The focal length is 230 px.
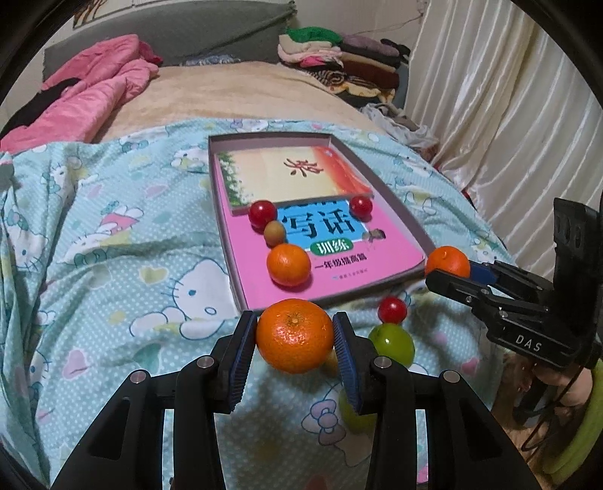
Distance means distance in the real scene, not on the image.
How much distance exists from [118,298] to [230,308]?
113 millimetres

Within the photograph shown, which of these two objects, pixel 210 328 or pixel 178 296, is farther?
pixel 178 296

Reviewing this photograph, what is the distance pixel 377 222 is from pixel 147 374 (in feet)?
0.97

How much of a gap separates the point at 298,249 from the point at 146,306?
5.76 inches

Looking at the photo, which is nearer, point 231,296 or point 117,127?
point 231,296

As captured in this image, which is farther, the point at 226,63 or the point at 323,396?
the point at 226,63

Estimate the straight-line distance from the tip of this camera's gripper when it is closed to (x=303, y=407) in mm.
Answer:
85

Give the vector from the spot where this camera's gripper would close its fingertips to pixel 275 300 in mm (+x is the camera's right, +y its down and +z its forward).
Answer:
(-18, 2, 70)

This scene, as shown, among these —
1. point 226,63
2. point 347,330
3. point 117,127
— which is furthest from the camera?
point 226,63

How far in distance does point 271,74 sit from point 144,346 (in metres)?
1.21

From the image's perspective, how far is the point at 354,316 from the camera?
197 mm

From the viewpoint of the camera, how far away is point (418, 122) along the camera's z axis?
1406 millimetres

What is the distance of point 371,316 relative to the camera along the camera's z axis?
0.690 feet

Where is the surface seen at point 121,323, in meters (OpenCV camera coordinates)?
(-0.147, 0.055, 0.149)

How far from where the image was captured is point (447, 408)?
0.05 m

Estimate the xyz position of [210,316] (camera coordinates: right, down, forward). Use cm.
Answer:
(-7.3, 4.9, 18.3)

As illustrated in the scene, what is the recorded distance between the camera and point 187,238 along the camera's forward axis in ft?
0.70

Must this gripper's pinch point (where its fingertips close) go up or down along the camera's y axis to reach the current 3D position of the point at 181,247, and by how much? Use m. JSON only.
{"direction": "up", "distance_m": 0.045}

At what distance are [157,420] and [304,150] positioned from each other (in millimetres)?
398

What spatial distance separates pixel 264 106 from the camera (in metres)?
0.54

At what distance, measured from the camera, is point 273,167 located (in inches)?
12.36

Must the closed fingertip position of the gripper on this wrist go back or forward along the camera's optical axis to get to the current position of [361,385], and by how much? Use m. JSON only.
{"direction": "back", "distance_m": 0.061}

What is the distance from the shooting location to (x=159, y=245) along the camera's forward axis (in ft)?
0.66

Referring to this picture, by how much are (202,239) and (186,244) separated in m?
0.02

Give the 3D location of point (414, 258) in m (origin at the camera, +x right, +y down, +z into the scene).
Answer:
(0.144, 0.000, 0.259)

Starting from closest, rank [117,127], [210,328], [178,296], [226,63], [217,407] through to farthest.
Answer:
[217,407], [210,328], [178,296], [117,127], [226,63]

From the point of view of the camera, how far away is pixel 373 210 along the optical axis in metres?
0.31
